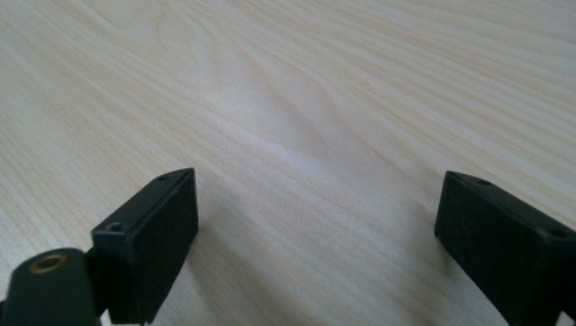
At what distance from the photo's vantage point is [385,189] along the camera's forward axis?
0.363 feet

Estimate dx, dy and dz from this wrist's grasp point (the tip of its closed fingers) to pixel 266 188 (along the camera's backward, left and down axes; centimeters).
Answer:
(0.2, 1.7, 0.3)

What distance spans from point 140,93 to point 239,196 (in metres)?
0.069

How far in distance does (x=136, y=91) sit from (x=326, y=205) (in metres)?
0.098

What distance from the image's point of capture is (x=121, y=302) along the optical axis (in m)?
0.059

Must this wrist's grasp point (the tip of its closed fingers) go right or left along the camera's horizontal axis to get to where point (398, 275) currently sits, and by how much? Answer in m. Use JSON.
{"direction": "right", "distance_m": 0.028}

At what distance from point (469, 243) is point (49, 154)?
15.0cm

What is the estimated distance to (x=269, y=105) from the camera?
12.9cm

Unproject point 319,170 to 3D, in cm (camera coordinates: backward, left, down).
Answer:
(-11.4, -1.2, 0.3)

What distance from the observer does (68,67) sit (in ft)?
0.458

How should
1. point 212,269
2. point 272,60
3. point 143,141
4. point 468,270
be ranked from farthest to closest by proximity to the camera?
point 272,60 → point 143,141 → point 212,269 → point 468,270

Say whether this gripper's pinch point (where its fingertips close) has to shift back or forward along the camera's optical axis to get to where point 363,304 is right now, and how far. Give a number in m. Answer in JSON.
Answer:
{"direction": "back", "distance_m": 0.020}

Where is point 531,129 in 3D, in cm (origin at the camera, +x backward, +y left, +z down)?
(-12.3, -10.3, -1.4)

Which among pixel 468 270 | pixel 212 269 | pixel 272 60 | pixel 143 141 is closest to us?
pixel 468 270

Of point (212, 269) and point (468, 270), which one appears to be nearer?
point (468, 270)

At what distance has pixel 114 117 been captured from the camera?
126mm

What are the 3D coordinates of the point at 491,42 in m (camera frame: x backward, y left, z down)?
(-0.149, -0.103, -0.061)

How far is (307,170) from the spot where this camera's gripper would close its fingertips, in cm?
0.4

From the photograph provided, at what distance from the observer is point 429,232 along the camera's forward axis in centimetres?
10.3

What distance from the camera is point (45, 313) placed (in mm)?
45

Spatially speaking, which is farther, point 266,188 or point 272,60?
point 272,60

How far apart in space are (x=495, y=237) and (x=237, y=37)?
5.37 inches

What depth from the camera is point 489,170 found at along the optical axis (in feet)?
0.375

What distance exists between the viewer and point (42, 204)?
0.107 metres

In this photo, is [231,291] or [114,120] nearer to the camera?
[231,291]

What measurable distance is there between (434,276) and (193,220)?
0.262ft

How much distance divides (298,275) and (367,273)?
0.023 m
